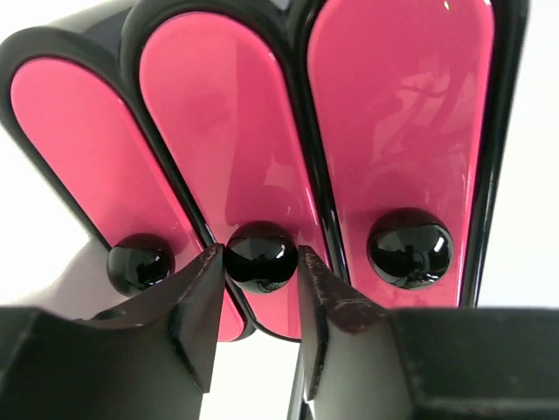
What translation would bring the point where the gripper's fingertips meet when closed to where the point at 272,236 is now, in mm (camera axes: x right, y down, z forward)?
(5, -7, -9)

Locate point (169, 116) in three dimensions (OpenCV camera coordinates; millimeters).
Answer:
(-37, -34, 122)

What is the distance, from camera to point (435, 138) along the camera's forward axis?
11.5 cm

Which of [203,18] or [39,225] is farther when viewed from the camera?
[39,225]

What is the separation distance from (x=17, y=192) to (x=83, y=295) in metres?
0.057

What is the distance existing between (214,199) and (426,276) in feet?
0.290

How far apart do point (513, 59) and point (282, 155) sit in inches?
2.97

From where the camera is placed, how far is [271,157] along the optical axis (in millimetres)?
128

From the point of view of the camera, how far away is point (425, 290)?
0.165 metres

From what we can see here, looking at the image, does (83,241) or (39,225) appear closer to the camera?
(39,225)

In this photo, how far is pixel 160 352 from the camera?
66 millimetres

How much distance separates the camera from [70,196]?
6.06 inches

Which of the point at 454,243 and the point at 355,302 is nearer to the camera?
the point at 355,302

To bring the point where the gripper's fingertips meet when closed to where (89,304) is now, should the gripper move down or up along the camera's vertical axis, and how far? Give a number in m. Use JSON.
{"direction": "down", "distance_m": 0.029}

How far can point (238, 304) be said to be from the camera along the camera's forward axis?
0.638 feet

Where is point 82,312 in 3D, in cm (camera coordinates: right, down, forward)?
(-9.3, 4.8, 16.5)

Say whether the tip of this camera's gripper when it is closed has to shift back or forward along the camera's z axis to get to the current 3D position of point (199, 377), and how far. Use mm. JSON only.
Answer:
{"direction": "back", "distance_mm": 51}

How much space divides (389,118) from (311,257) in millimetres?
54

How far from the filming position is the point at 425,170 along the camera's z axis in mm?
124

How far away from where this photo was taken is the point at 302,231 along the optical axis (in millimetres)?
149

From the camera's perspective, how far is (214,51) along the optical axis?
0.107m

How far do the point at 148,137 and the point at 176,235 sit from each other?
0.048 meters

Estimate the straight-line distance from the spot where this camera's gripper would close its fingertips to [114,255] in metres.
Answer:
0.067

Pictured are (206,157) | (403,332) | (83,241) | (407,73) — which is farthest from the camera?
(83,241)

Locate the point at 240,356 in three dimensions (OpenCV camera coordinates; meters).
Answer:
(-0.032, 0.140, 0.334)

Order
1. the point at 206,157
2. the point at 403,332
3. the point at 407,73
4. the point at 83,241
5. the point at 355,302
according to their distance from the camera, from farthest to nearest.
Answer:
1. the point at 83,241
2. the point at 206,157
3. the point at 407,73
4. the point at 355,302
5. the point at 403,332

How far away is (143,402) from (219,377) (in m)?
0.250
